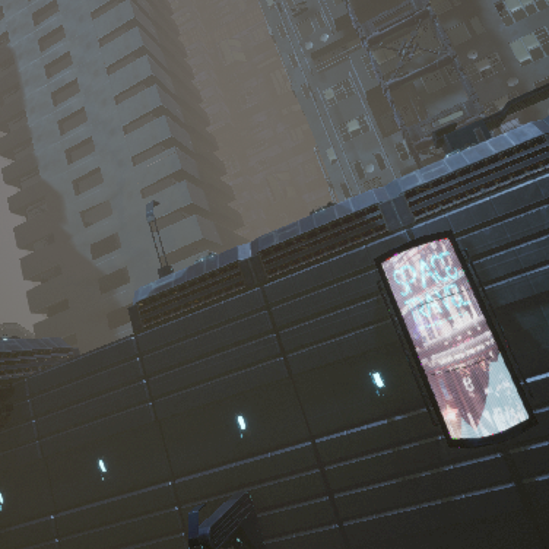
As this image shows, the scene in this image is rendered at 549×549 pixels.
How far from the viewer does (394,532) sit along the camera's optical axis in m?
16.2

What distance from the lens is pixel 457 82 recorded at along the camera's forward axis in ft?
96.2

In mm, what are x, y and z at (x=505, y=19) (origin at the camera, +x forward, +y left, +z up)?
(30410, -15123, 16751)

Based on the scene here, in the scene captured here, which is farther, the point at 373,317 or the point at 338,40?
the point at 338,40

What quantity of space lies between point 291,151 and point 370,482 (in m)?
57.8

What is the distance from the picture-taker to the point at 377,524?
53.8 ft

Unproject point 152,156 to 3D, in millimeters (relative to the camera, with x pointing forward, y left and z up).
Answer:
(37696, 10059, 9743)

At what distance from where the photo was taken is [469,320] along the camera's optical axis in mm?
16310

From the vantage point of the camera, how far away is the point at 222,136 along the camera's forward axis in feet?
236

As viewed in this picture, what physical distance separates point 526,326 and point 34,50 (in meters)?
46.4

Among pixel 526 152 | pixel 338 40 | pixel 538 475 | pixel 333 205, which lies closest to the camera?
pixel 538 475

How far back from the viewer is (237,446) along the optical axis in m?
18.3

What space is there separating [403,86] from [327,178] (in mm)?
8632

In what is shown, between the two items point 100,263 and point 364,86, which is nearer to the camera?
point 364,86

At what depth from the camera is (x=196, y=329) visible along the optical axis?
19.0 m

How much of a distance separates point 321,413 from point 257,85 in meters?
64.1

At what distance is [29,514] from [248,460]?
10857mm

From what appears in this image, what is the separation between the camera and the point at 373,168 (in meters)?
31.8

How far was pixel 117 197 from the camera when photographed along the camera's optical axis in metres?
37.9

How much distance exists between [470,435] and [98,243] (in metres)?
31.7

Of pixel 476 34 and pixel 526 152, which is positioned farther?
pixel 476 34

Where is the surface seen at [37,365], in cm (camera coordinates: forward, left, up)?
(2269, 1163, -442)

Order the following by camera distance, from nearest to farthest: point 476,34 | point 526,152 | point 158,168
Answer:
point 526,152, point 476,34, point 158,168
